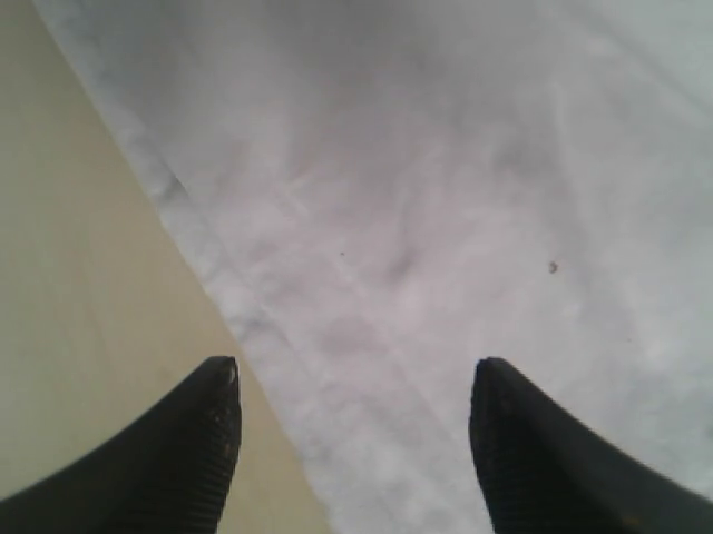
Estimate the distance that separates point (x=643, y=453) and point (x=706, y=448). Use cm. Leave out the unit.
1.6

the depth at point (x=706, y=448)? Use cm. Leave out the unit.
15.0

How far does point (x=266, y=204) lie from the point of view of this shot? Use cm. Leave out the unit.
17.7

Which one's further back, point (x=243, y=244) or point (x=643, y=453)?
point (x=243, y=244)

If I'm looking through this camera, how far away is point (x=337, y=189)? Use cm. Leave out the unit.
17.1

